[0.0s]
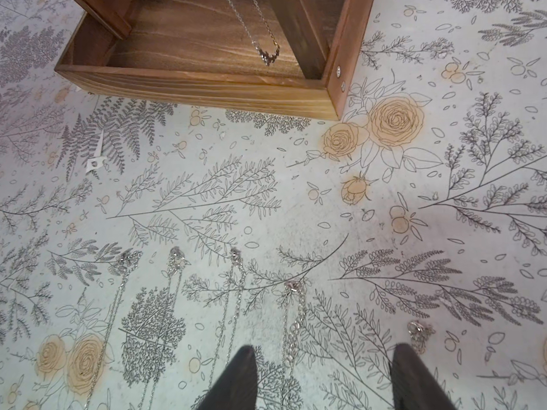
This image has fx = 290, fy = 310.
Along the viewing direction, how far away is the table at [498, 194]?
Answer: About 149mm
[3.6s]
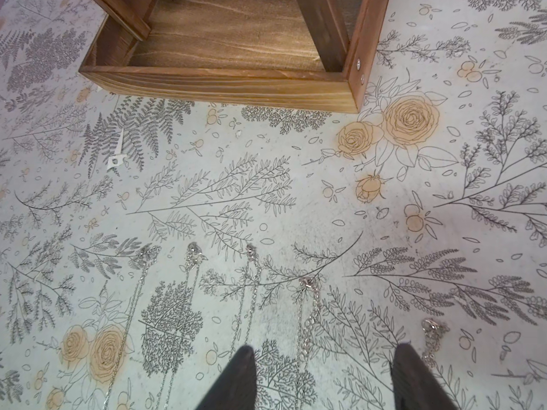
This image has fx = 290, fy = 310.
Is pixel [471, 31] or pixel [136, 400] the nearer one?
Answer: Pixel [471, 31]
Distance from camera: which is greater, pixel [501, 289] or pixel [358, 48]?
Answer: Pixel [358, 48]
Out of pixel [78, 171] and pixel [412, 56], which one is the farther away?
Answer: Pixel [78, 171]
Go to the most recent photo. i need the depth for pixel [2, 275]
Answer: About 332mm
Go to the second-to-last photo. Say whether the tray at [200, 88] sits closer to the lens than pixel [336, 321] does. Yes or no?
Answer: No
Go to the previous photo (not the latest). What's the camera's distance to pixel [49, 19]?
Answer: About 433mm
